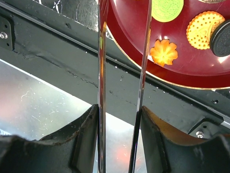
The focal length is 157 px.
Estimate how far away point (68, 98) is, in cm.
37.1
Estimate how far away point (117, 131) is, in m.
0.387
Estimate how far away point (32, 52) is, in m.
0.325
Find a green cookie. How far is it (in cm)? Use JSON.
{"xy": [167, 5], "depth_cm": 20.5}
